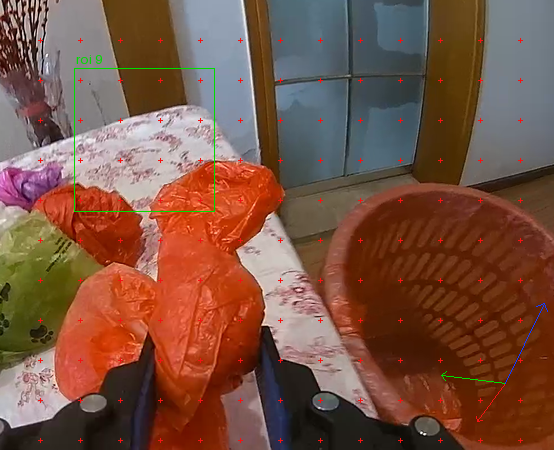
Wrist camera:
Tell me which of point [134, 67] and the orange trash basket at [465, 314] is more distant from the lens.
point [134, 67]
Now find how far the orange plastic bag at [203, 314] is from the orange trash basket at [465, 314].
0.409m
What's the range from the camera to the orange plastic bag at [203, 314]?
0.097m
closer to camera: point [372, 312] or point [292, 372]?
point [292, 372]
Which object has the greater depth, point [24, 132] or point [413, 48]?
point [413, 48]
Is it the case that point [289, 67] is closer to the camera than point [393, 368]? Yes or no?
no
